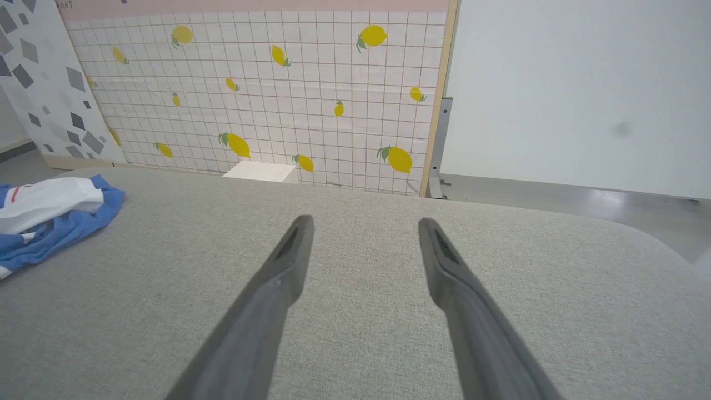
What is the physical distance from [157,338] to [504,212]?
44.3 cm

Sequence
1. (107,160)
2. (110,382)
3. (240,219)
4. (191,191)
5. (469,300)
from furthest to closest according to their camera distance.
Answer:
(107,160), (191,191), (240,219), (110,382), (469,300)

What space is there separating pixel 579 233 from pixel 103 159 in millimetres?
1674

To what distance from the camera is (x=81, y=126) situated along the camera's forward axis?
1.112m

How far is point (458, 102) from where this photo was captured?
3.218ft

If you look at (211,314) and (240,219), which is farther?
(240,219)

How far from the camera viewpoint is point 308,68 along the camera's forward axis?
0.826 metres

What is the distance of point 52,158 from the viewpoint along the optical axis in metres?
1.261

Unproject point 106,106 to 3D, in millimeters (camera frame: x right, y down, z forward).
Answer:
(-976, -357, 1033)

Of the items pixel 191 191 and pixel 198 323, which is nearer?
pixel 198 323

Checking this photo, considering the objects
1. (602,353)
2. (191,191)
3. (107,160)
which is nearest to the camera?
(602,353)

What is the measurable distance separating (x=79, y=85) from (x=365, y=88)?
111.2 cm

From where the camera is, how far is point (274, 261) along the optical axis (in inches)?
3.45

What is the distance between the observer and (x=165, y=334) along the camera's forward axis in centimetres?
22.8

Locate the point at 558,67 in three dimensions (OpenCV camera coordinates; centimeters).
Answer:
(65.2, -42.0, 86.5)

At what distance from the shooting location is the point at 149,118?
102.8 centimetres

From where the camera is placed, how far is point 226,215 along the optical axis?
37.6cm

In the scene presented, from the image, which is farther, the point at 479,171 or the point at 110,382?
the point at 479,171

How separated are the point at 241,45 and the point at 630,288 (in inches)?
39.73

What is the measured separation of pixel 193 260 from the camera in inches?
11.77

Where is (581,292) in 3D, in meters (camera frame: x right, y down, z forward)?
(0.231, 0.097, 0.274)

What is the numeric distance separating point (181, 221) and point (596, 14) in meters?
1.182

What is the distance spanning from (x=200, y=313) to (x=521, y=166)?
1150 millimetres
